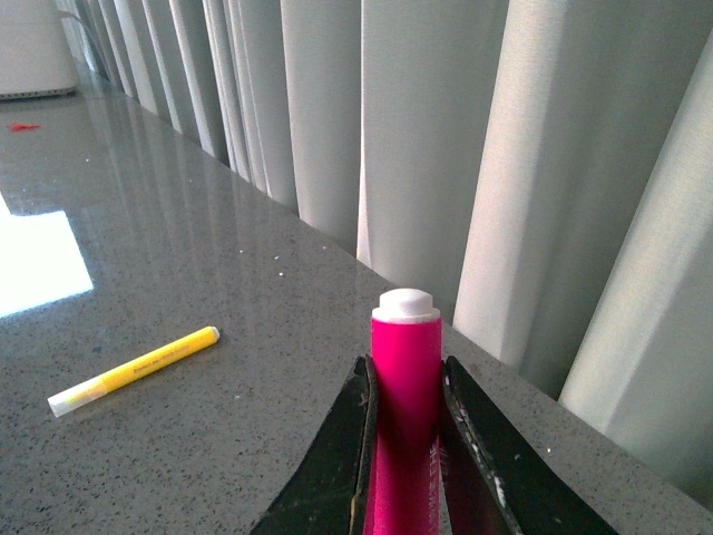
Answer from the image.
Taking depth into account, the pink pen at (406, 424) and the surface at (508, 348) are 34.0 centimeters apart.
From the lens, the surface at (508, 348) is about 40.2 centimeters away.
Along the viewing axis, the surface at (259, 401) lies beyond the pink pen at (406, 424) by 24.8 centimeters.
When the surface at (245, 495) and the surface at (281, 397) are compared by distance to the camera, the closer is the surface at (245, 495).
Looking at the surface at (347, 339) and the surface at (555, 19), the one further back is the surface at (347, 339).
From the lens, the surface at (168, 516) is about 26.3 centimeters away.
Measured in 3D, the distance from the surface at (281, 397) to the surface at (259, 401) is 1.7 centimeters.
